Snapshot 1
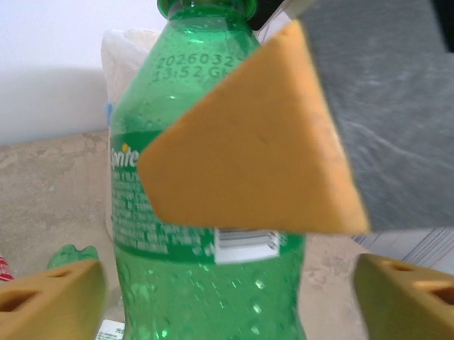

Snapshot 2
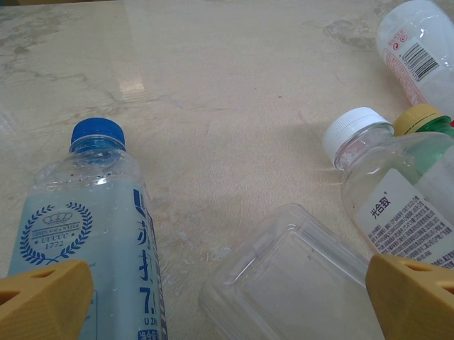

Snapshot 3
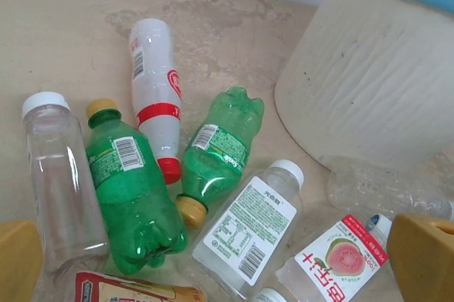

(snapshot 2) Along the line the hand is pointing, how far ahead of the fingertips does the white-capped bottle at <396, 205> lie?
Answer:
roughly 4.5 centimeters
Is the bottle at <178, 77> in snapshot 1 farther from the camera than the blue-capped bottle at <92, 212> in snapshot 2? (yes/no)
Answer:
no
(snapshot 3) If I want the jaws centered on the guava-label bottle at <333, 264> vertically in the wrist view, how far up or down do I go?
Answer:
down: 18.5 centimeters
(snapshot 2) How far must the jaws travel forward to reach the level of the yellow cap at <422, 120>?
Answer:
roughly 10.6 centimeters
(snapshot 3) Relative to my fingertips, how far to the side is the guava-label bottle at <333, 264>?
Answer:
right: 10.7 centimeters
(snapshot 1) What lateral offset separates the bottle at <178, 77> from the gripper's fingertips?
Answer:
left: 1.5 centimeters
